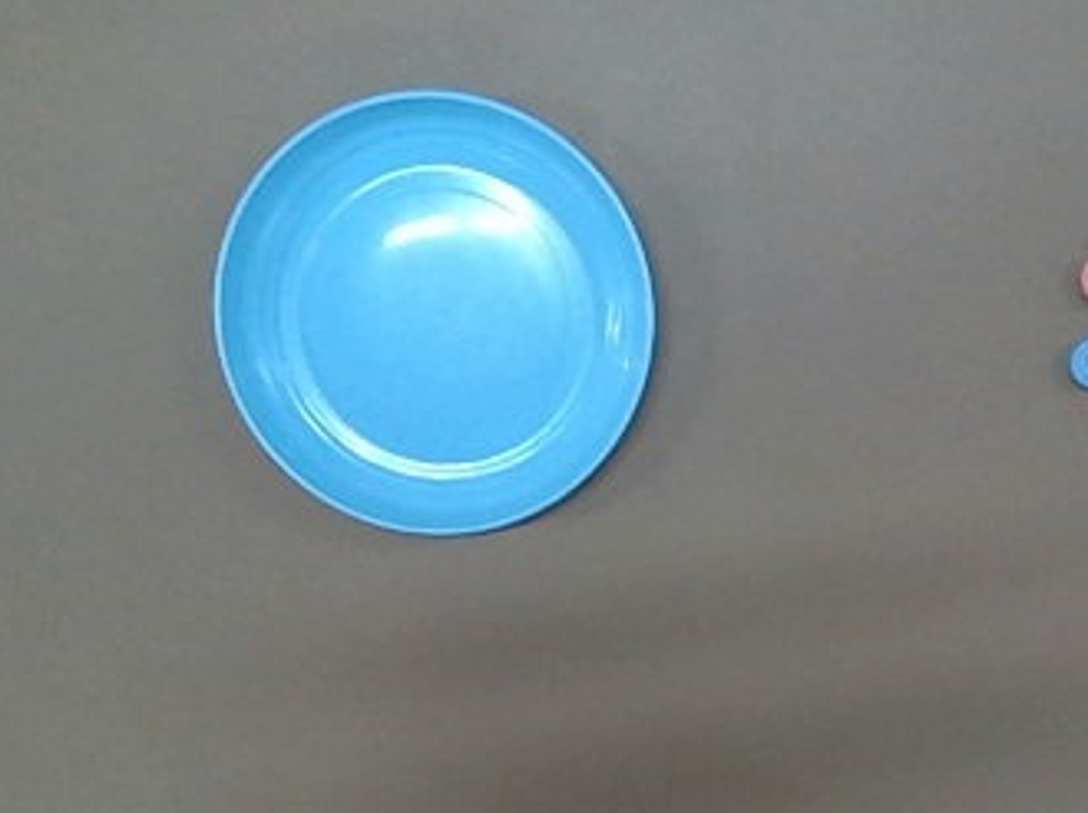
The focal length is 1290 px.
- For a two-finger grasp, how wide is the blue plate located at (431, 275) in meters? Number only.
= 0.198
